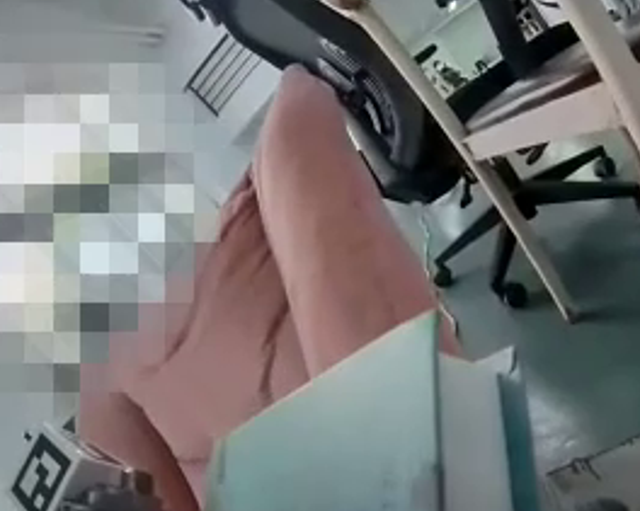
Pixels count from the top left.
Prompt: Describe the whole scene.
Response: The view is tilted, with someone in a dusty pink top filling the middle and a pixelated area covering the left side. A pale green, book-like object is in the foreground, and a piece with a black and white square marker is at the lower left. Behind are a black chair on castors and a chair with a pale wooden frame, on a grey-green floor.

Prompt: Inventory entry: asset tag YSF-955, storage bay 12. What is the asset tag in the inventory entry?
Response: The asset tag is YSF-955.

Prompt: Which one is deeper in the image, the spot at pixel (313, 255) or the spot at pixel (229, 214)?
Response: the spot at pixel (229, 214)

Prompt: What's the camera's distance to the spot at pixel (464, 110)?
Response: about 666 mm

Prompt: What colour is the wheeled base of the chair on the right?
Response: The wheeled base is black.

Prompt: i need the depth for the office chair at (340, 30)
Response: about 681 mm

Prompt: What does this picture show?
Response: It shows a tilted close view of a person in a pinkish top with one arm raised, with a pale green book-like object in front and chairs behind.

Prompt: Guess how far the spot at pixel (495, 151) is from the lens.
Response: about 469 mm

